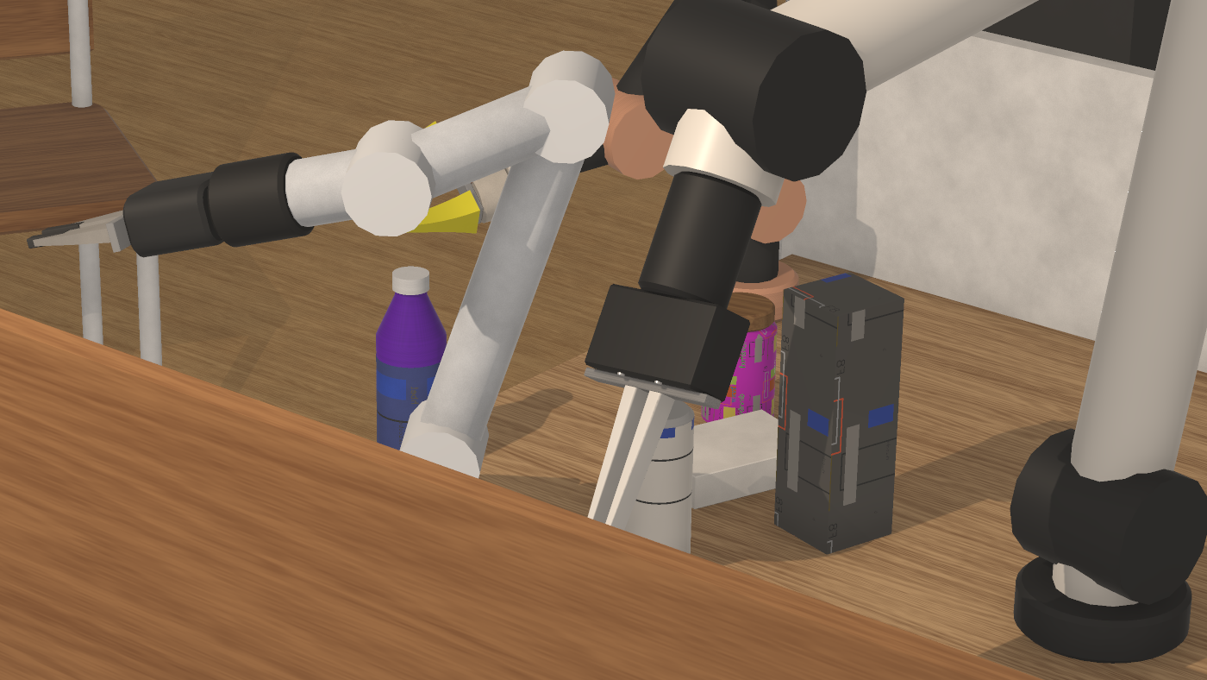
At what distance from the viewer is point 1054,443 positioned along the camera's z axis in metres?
2.484

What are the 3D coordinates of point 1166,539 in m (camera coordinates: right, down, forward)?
(0.411, 0.146, 2.442)

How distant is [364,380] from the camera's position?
4935 millimetres

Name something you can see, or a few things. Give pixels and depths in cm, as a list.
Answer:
- box (838, 412): 257.2 cm

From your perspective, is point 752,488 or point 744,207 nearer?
point 744,207

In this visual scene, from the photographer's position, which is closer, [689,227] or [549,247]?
[689,227]

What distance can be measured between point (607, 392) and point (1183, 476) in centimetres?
63.3

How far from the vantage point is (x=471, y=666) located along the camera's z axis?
177.1cm

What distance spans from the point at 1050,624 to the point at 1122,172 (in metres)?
0.627

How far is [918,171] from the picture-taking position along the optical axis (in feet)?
10.162

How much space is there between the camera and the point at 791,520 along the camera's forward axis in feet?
8.676

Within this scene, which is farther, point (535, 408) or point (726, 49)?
point (535, 408)

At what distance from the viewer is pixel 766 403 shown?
2.821m

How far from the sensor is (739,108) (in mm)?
2111

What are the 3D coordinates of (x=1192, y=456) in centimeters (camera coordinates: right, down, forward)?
(49.4, 9.7, 280.0)

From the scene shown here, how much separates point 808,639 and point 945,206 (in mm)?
1513

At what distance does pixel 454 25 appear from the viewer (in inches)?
258.66

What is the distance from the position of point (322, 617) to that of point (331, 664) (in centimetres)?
2.7
